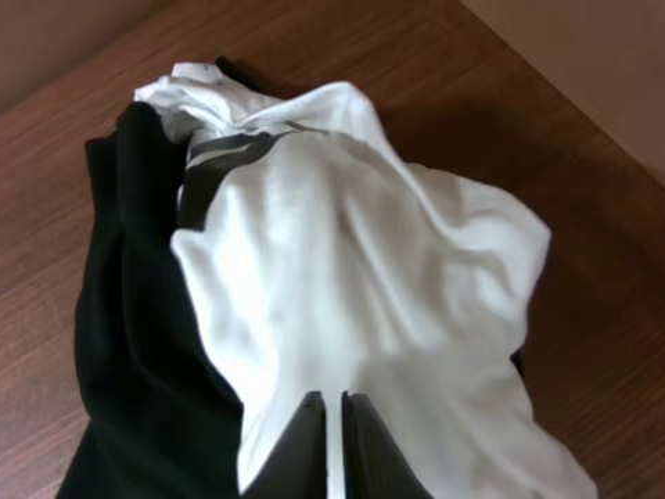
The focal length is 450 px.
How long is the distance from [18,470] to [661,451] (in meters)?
0.318

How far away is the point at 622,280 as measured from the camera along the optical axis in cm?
21.5

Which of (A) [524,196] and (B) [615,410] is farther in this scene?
(A) [524,196]

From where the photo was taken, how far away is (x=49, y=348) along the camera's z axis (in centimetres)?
26.0

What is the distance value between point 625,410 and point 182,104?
25.8 cm

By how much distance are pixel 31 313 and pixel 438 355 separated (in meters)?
0.250

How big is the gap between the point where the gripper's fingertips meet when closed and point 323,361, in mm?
42

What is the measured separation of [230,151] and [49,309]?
0.159 metres

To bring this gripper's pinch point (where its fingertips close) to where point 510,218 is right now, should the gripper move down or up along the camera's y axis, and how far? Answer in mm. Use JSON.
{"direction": "up", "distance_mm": 46}

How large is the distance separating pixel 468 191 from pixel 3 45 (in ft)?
1.053

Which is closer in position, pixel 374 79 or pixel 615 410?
pixel 615 410

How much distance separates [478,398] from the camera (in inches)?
5.32

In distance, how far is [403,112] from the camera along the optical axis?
265 millimetres

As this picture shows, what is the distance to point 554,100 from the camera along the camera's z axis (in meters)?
0.250

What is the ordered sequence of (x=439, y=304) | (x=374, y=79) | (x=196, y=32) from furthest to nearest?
(x=196, y=32), (x=374, y=79), (x=439, y=304)

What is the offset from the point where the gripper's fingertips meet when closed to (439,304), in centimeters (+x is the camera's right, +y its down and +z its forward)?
(3.3, -1.7, 5.0)

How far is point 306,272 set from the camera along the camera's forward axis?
14.9cm

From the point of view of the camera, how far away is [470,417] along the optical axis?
13.1cm

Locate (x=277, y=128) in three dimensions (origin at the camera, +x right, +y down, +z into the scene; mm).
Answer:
(-25, -56, 208)

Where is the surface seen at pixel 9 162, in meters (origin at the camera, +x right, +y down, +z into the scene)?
(-0.219, -0.059, 0.307)

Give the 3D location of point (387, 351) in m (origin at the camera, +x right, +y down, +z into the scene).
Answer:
(0.017, 0.031, 0.135)

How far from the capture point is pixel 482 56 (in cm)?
26.7

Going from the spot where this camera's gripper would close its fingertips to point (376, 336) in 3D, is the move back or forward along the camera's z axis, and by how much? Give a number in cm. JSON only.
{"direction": "forward", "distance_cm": 4.3}

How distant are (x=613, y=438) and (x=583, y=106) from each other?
6.69 inches

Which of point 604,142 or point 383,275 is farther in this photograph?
point 604,142

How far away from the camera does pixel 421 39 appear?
0.278 metres

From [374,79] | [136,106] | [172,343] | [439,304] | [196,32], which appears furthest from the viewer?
[196,32]
